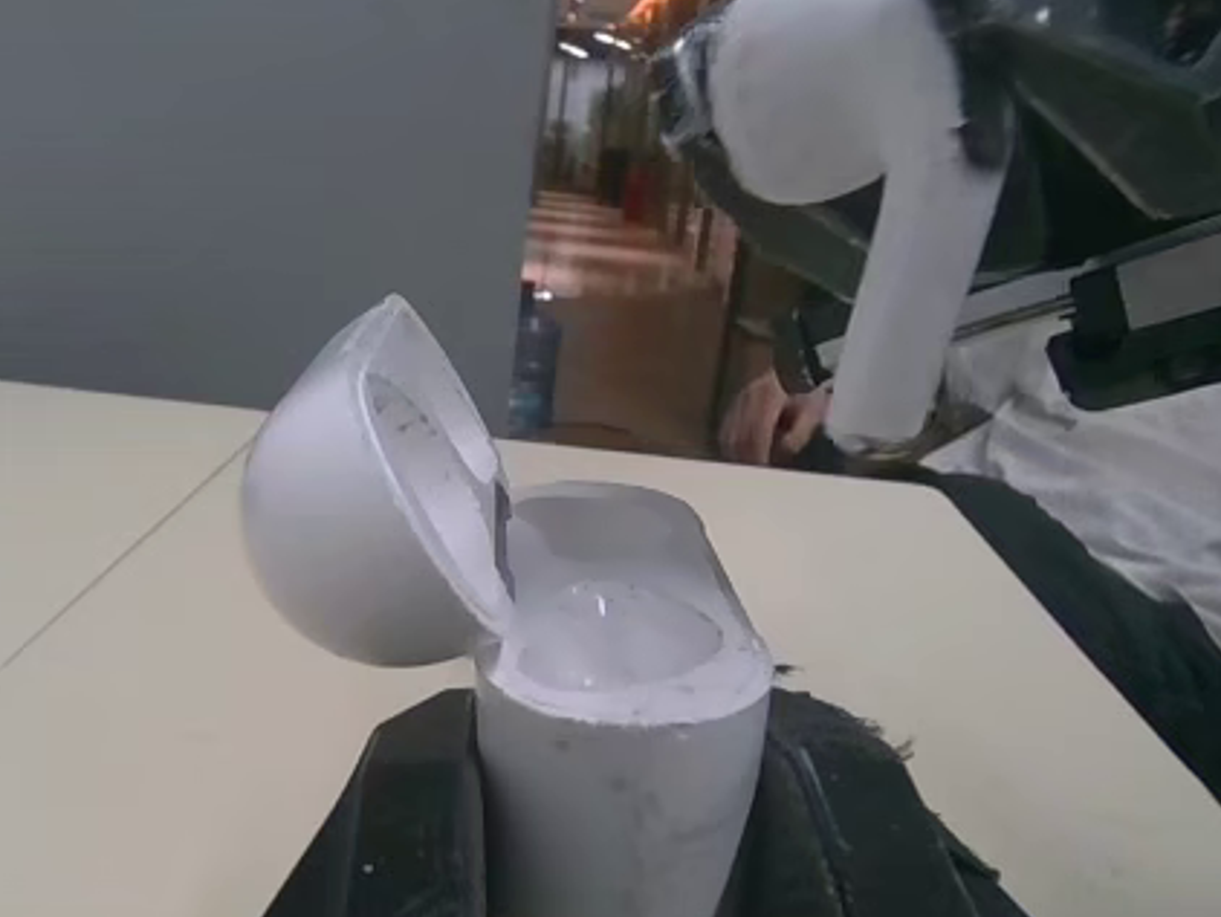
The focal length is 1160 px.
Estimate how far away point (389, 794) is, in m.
0.074
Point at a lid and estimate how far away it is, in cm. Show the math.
Position in the image: (377, 496)
Endpoints: (307, 372), (449, 657)
Span in pixels = √((449 − 307)² + (657 − 372)²) = 318 px
Real span ≈ 2.2 cm
Depth = focal length × real span / span in pixels = 1160 × 2.2 / 318 = 8.0 cm
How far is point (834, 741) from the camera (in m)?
0.080
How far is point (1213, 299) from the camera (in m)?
0.121
